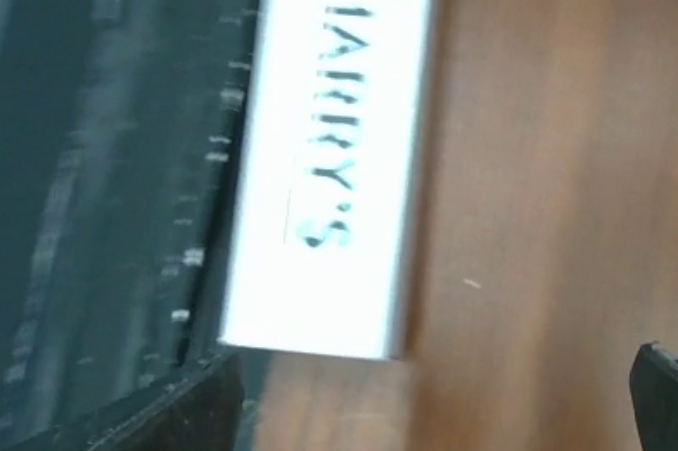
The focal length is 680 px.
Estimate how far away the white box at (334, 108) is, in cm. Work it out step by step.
Real size ≈ 6.0 cm
Endpoints: (251, 100), (420, 117)
Size in the image = √((420 - 251)² + (117 - 100)²) = 170 px
Depth = focal length · real size / size in the image = 680 · 6.0 / 170 = 24.0 cm
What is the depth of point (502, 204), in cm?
25.8
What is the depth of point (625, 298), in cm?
24.8
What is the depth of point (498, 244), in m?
0.26
